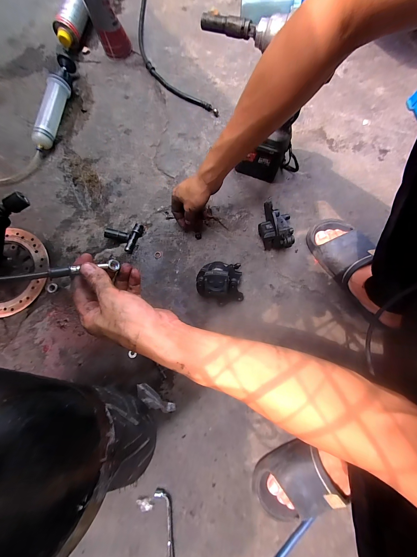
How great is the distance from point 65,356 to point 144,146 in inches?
21.91

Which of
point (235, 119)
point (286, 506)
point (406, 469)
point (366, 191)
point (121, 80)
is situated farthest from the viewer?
point (121, 80)

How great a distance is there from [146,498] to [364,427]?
46.0cm

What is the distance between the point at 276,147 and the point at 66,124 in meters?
0.574

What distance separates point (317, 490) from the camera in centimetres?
38.9

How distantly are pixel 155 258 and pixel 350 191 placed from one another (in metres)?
0.520

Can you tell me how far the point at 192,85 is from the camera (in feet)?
2.057

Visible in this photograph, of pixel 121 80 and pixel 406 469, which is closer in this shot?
pixel 406 469

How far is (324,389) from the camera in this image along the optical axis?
22.4cm

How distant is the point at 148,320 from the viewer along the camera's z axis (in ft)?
0.769

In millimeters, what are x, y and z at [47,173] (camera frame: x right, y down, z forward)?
(-416, -270, 573)

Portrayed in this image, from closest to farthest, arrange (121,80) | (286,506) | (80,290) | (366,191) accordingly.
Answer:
1. (80,290)
2. (286,506)
3. (366,191)
4. (121,80)

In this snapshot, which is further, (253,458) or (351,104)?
(351,104)

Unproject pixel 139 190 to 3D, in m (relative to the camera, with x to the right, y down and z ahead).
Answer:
(-0.178, -0.226, 0.572)

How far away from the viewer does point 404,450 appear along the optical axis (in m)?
0.181

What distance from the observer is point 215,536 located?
0.424 m

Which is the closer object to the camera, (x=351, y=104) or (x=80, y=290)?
(x=80, y=290)

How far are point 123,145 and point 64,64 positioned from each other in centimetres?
27.0

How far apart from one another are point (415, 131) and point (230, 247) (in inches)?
23.02

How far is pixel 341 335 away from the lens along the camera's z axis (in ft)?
1.609

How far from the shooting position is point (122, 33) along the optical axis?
58.8 centimetres

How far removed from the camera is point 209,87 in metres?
0.628

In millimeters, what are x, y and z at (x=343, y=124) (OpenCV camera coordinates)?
(363, -416, 597)
